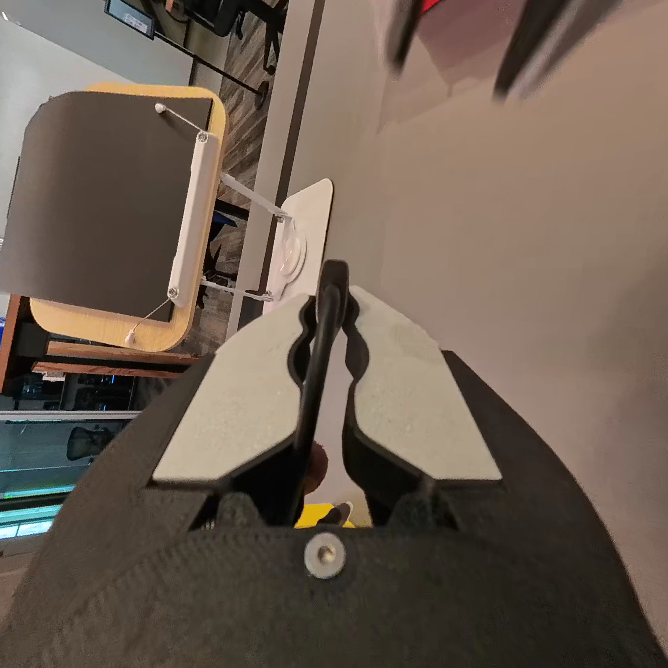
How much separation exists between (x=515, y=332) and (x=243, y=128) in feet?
12.652

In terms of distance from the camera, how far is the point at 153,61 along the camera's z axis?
446.2 centimetres

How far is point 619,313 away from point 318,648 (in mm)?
238

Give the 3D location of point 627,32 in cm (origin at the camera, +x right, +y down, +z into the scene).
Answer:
(18.7, -19.5, 21.3)

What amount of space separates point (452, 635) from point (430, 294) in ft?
0.950

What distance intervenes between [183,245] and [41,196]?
0.265 m

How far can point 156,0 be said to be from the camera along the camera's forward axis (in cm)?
468.6

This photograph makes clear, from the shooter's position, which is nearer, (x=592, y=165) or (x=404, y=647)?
(x=404, y=647)

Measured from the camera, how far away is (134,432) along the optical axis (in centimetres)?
7.2

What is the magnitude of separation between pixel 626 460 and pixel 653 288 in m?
0.096

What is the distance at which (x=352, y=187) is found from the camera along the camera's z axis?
0.435 metres

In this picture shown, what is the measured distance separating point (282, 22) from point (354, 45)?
2320 mm

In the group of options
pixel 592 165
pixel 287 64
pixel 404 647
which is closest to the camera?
pixel 404 647

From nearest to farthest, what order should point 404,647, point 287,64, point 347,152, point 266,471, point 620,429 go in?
point 404,647
point 266,471
point 620,429
point 347,152
point 287,64

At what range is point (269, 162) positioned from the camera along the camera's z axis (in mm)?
686

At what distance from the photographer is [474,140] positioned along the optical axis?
0.295m

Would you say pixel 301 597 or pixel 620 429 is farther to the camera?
pixel 620 429

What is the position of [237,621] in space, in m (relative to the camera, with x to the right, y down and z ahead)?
(-0.012, 0.036, 0.044)

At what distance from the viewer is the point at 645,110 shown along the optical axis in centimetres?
20.1

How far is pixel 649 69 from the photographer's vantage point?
20.2cm

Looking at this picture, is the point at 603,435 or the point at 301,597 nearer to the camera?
the point at 301,597

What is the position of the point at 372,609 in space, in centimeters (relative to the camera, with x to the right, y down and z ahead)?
(0.5, 3.5, 4.6)

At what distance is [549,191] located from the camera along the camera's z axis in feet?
0.789
